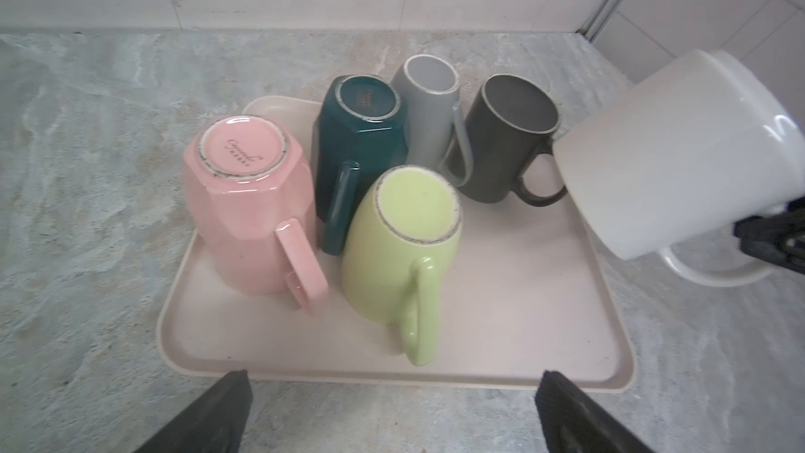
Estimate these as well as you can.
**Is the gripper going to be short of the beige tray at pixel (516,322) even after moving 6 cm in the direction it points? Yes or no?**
Yes.

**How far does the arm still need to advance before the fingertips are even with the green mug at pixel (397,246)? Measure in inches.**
3.5 in.

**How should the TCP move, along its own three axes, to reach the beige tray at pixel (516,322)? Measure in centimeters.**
Right by 11.3 cm, down by 11.9 cm, forward by 14.1 cm.

